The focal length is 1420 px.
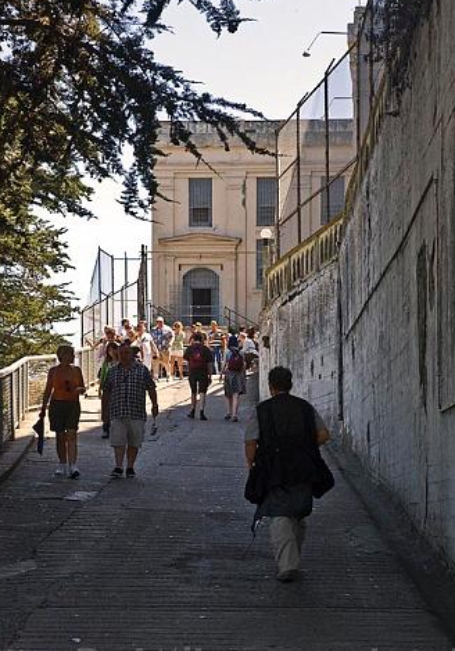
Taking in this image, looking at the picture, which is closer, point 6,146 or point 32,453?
point 6,146

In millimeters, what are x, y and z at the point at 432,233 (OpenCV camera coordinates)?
(1527, -683, 10568)

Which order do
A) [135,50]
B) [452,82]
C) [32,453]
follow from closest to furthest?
[452,82]
[135,50]
[32,453]

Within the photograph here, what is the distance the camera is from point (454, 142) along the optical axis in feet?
30.6

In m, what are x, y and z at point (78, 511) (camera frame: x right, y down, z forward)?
(-1.40, 1.74, 13.33)

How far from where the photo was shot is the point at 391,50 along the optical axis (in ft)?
42.5

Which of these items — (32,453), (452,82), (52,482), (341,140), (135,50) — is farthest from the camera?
(341,140)

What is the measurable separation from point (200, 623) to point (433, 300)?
3203mm

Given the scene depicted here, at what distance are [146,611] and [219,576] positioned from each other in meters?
1.30

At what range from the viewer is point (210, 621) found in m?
8.80

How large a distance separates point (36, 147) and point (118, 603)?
5.69 meters

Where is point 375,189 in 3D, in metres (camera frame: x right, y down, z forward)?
(1.62, -1.49, 15.50)

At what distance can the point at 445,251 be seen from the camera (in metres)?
9.76

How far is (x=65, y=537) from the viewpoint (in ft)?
38.8

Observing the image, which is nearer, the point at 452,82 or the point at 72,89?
the point at 452,82

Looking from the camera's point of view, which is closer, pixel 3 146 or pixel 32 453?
pixel 3 146

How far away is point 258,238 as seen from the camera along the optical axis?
54175 millimetres

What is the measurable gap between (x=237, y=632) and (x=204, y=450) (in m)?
10.9

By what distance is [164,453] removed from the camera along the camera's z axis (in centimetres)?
1900

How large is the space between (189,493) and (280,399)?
4.45 metres

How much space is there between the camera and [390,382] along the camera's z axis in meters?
13.8

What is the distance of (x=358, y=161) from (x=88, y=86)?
545 centimetres

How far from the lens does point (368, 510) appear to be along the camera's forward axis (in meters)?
13.5
